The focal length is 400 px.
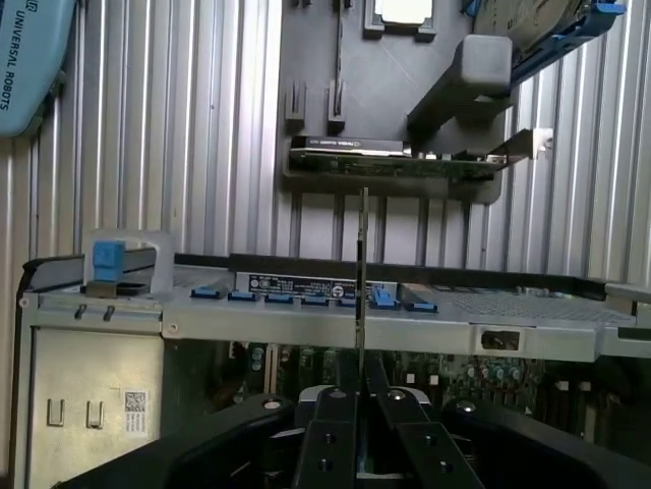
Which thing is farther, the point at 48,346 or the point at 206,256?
the point at 206,256

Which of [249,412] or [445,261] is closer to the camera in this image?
[249,412]

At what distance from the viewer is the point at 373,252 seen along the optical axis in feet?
1.227

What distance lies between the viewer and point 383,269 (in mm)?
357

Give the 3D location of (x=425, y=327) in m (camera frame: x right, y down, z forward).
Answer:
(0.051, 0.040, 0.204)

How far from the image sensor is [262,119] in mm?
366

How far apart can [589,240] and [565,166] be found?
0.075 metres

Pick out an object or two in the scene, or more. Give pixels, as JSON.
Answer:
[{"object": "ram", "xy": [363, 295]}]

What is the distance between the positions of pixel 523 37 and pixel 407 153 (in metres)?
0.110

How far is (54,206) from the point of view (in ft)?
1.188

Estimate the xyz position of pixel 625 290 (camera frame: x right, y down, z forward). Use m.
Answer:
(0.228, 0.032, 0.300)

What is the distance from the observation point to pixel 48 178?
36.1 centimetres

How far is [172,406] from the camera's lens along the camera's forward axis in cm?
22.5

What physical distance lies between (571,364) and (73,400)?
386 mm

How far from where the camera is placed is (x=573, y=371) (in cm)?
35.8

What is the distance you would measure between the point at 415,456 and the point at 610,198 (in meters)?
0.405

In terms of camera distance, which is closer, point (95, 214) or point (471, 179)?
point (471, 179)

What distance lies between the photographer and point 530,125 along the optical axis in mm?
375
